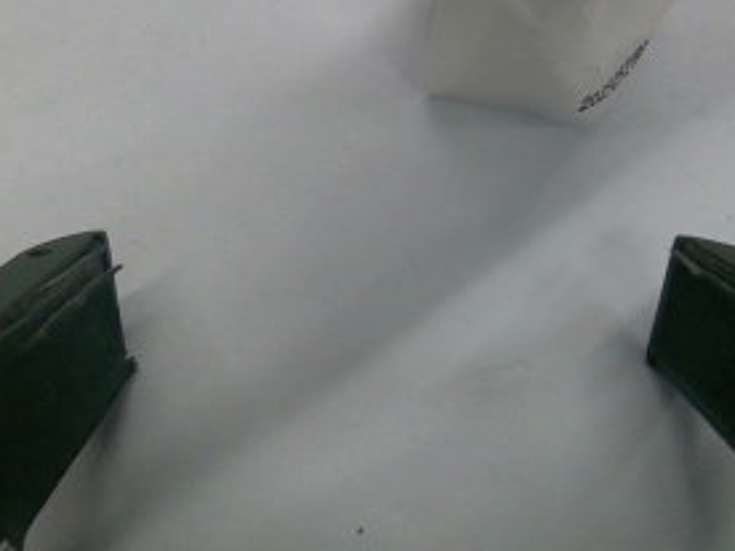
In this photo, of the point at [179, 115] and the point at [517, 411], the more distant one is the point at [179, 115].
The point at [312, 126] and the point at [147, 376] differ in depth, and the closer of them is the point at [147, 376].
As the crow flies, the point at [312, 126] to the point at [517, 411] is 0.068 m.
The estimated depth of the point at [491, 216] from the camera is 0.112 m.
